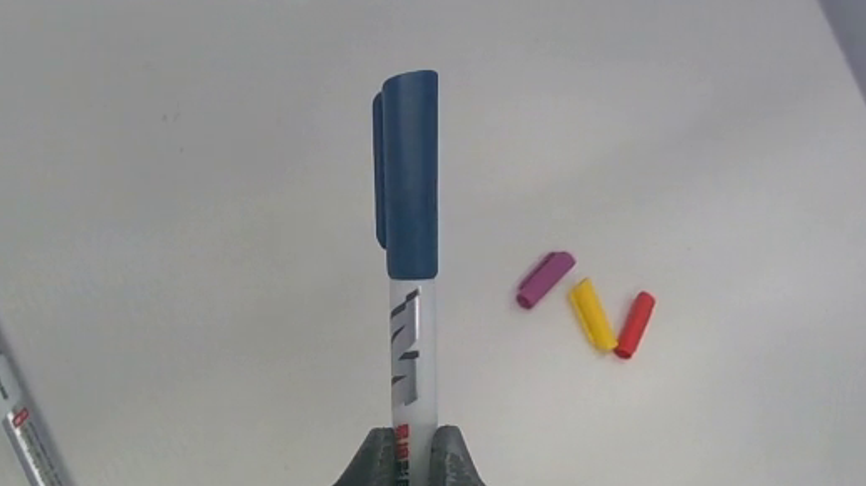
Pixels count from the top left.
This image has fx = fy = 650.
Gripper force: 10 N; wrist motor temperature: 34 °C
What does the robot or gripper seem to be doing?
It seems to be picking up or moving a marker.
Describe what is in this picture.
A dark gripper holds a white marker with a blue cap above a pale surface, where purple, yellow and red caps lie to the right and part of another white marker shows at the left edge.
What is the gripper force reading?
The gripper force reading is 10 N.
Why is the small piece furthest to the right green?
It's red, not green.
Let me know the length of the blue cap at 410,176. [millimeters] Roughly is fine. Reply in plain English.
In real life, the blue cap at 410,176 is about 41 mm long.
